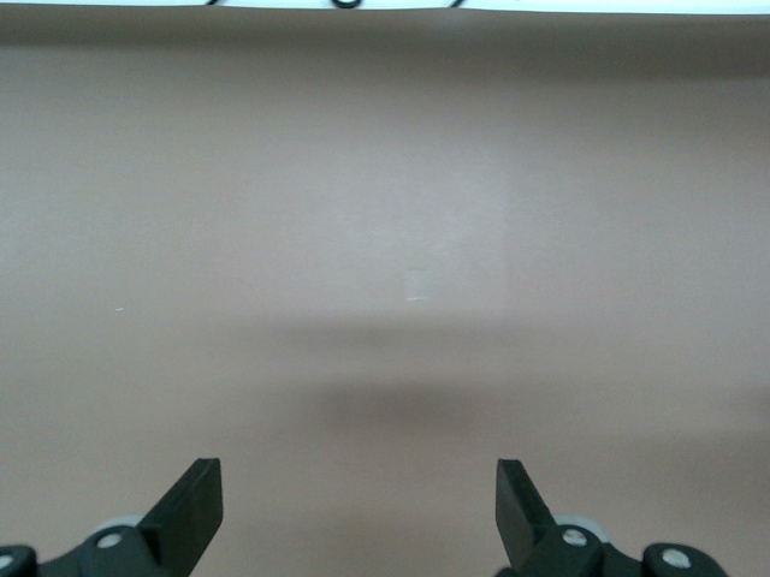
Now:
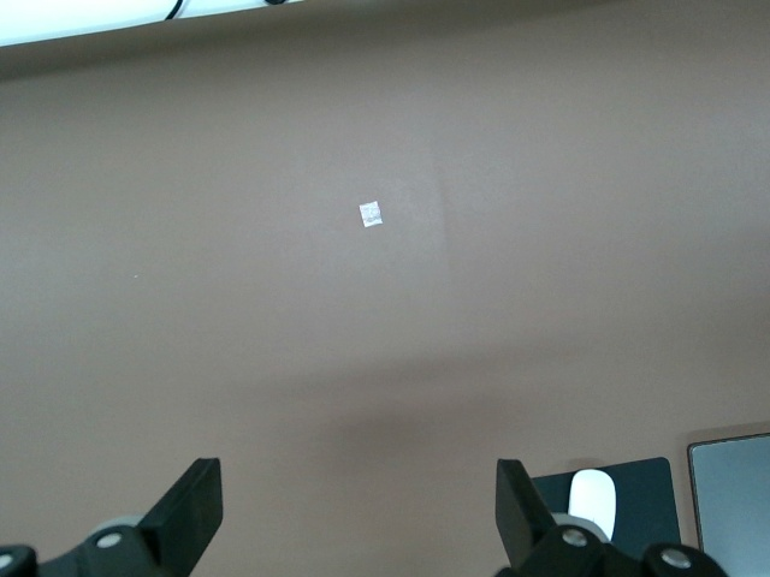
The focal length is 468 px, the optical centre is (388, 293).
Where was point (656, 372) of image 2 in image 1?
[728, 534]
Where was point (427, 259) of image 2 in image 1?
[476, 351]
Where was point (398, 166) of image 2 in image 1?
[461, 234]
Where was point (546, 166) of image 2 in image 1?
[641, 265]
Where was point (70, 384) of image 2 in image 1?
[21, 422]
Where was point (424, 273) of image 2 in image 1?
[468, 368]
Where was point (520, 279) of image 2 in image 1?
[583, 395]
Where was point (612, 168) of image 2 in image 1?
[721, 282]
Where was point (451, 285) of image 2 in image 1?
[499, 388]
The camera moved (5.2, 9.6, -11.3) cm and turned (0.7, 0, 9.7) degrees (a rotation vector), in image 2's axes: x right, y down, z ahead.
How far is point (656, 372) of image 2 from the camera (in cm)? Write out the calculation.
Same point in image 1: (728, 534)
Lens distortion: small
With the camera's turn undone = (728, 534) rotated by (-0.7, 0, -9.7) degrees = (766, 480)
Shift in x = 766 - 656 = 110 px
Pixels from centre = 766 - 388 = 378 px
Depth = (focal length * move right - pixels from centre * move ahead) / shift = (468 * 5.2 - 378 * (-11.3)) / 110 = (2433.6 - (-4271.4)) / 110 = 6705 / 110 = 61.0 cm
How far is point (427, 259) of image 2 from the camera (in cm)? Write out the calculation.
Same point in image 1: (476, 351)
Lens distortion: small
With the camera's turn undone = (476, 351) rotated by (-0.7, 0, -9.7) degrees = (485, 341)
Shift in y = 341 - 259 = 82 px
Pixels from centre = 341 - 293 = 48 px
Depth = (focal length * move down - pixels from centre * move ahead) / shift = (468 * 9.6 - 48 * (-11.3)) / 82 = (4492.8 - (-542.4)) / 82 = 5035.2 / 82 = 61.4 cm
